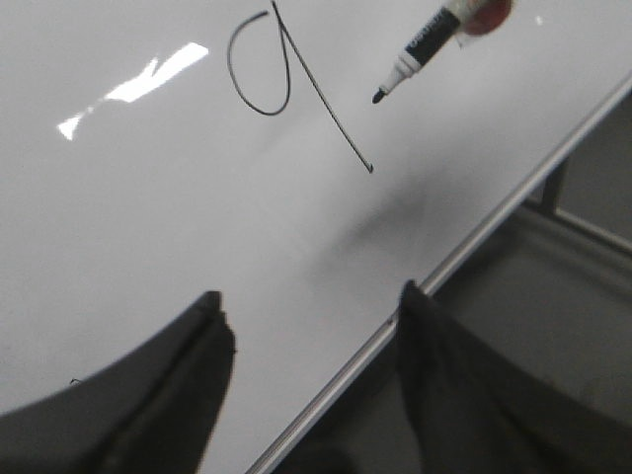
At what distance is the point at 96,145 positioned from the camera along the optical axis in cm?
32.2

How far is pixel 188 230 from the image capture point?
1.161 ft

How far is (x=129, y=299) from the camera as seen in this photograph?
0.339 meters

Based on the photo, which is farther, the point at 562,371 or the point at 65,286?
the point at 562,371

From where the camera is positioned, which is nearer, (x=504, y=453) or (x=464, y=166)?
(x=504, y=453)

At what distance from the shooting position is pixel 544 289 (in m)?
1.170

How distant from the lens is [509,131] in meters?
0.486

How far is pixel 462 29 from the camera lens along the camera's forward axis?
0.250 metres

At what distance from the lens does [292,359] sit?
402mm

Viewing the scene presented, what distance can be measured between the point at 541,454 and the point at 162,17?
34.7cm

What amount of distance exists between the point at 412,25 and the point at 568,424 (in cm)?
41.0

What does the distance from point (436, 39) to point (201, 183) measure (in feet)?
0.633

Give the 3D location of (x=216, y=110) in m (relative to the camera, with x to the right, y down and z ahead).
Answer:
(-0.074, -0.077, 0.356)

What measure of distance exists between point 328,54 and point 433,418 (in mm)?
342

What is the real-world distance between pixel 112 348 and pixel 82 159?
0.130 meters

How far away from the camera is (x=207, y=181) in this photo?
0.358 meters

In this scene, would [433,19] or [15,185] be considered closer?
[433,19]

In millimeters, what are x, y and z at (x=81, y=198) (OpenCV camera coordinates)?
(-155, -11, 320)

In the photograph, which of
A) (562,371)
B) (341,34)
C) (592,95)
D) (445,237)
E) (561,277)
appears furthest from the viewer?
(561,277)

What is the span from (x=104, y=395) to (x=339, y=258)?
344 mm

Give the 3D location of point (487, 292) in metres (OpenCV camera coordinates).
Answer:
(0.419, 0.191, 1.196)

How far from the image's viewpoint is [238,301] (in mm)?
376

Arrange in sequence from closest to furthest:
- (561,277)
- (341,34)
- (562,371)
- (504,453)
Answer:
(504,453), (341,34), (562,371), (561,277)
